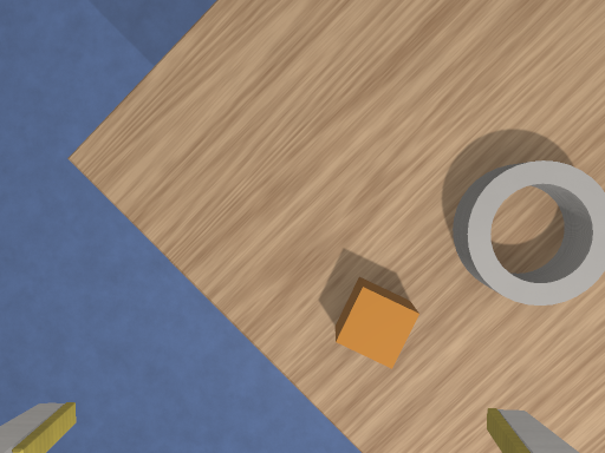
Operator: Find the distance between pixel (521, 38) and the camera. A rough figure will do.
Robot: 43cm or so.
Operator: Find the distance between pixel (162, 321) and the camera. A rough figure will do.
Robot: 144cm or so.
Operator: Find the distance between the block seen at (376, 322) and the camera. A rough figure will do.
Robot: 41cm or so.
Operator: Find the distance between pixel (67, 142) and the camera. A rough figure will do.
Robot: 142cm or so.
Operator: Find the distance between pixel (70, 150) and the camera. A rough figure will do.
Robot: 142cm or so.
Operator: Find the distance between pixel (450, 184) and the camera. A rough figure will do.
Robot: 44cm or so.
